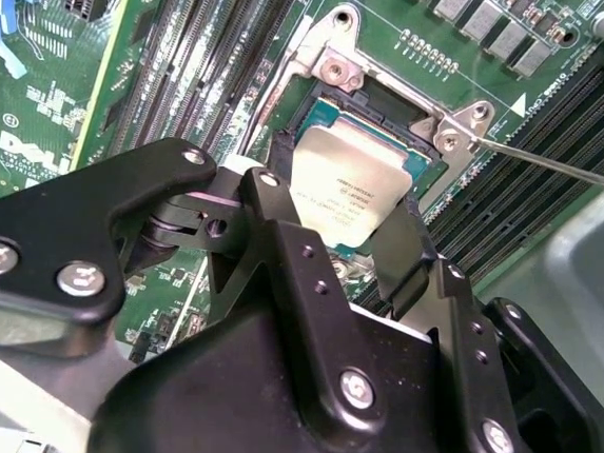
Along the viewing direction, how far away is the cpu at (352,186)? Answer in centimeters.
About 14.9 cm
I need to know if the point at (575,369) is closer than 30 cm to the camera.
Yep
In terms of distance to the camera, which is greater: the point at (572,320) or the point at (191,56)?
The point at (572,320)
